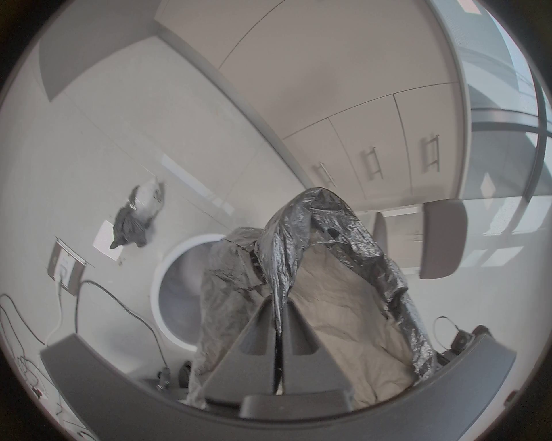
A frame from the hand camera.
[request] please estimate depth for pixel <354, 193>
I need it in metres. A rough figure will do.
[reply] 0.67
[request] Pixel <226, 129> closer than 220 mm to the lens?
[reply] no
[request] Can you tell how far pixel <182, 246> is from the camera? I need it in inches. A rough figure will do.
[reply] 9
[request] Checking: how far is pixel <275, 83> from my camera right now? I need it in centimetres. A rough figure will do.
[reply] 38
